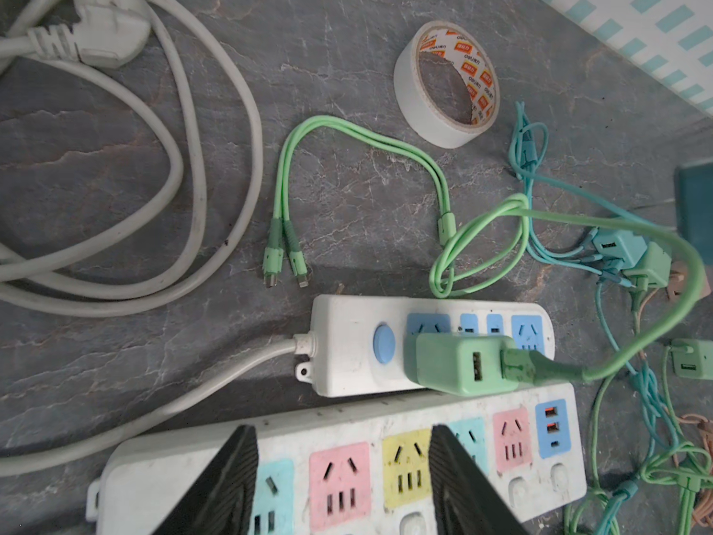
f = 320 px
Q1. how far apart pixel 150,399 and pixel 484,31
I need it in millimeters. A rough figure will do. Spell it out.
A1. Three hundred eighty-eight millimetres

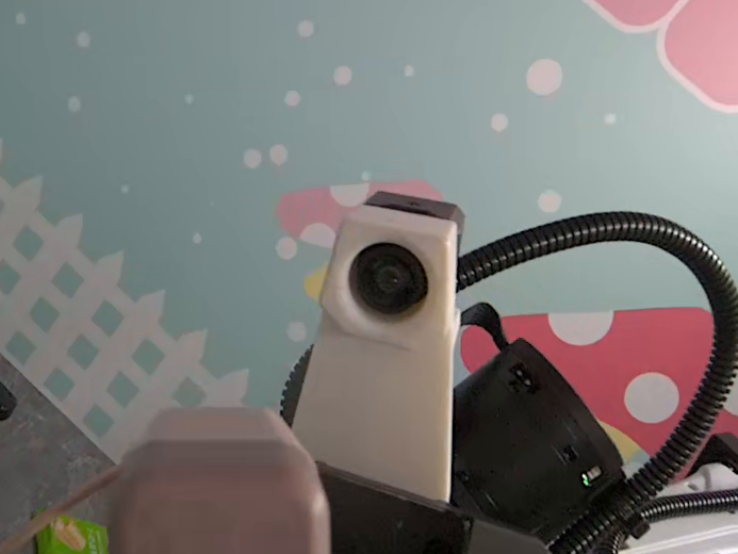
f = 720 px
Q2. how far apart pixel 373,100 and pixel 541,300
I need it in millimeters. A rough figure will do. Spell it out.
A2. Two hundred forty-three millimetres

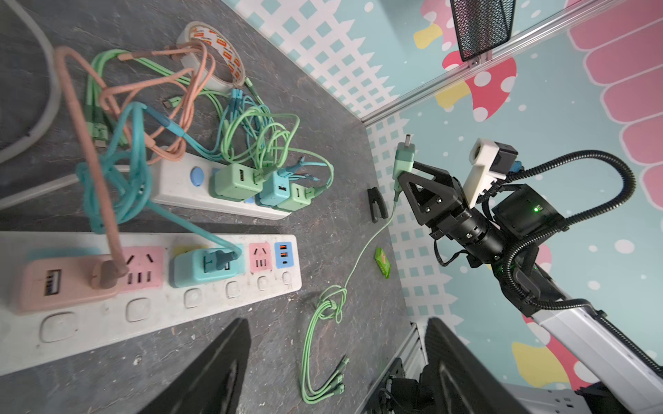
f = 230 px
Q3. how far apart pixel 459,140 and pixel 208,30
I need it in millimeters. A rough figure will do. Spell it out.
A3. Seven hundred fifty-seven millimetres

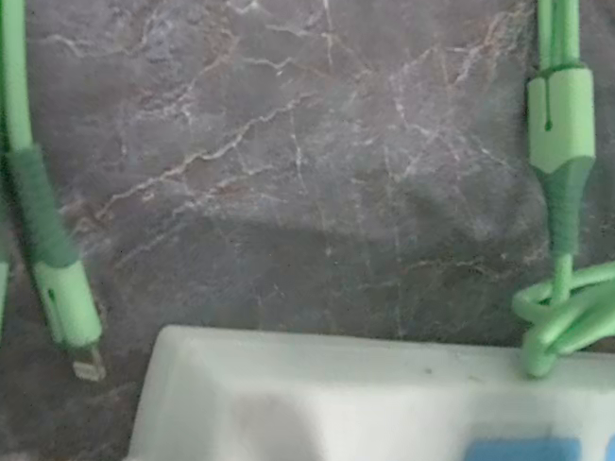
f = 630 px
Q4. how far apart pixel 264,368 and pixel 473,416
I need it in millimeters. A rough figure will do. Spell it out.
A4. Forty millimetres

